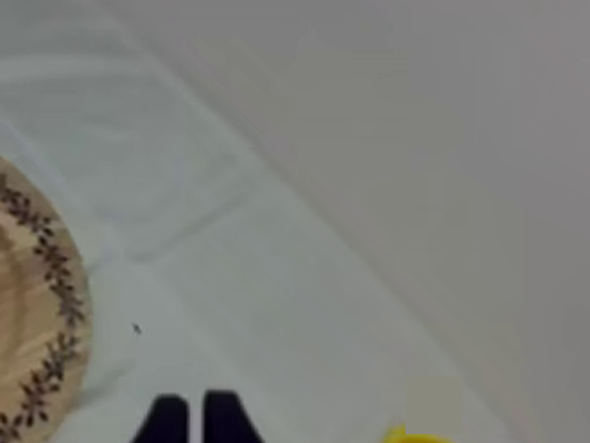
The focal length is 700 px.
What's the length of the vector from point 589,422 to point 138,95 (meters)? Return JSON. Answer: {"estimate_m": 0.535}
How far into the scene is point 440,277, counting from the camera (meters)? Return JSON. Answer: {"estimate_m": 0.647}
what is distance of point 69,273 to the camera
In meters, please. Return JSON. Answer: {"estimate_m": 0.481}
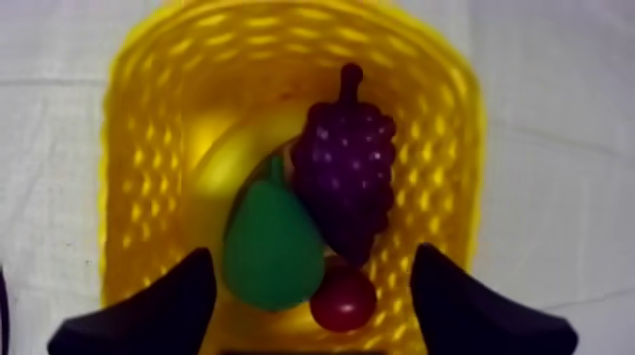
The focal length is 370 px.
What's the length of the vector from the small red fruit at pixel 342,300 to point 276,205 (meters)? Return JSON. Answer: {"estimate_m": 0.075}
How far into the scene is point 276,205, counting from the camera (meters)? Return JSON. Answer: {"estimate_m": 0.204}
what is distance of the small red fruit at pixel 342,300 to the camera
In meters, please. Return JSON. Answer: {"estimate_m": 0.223}
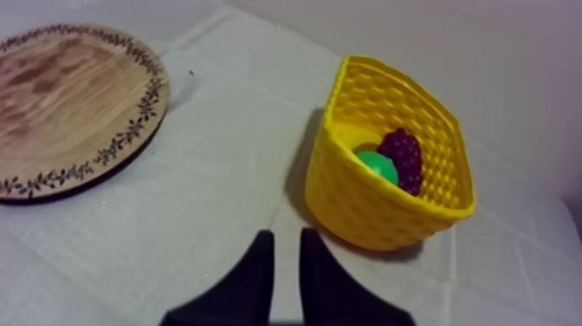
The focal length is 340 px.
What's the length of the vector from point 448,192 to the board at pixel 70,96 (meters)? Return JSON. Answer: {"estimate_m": 0.447}
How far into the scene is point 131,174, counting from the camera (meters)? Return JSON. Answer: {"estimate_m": 0.289}
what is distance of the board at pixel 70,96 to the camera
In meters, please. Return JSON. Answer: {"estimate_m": 0.311}
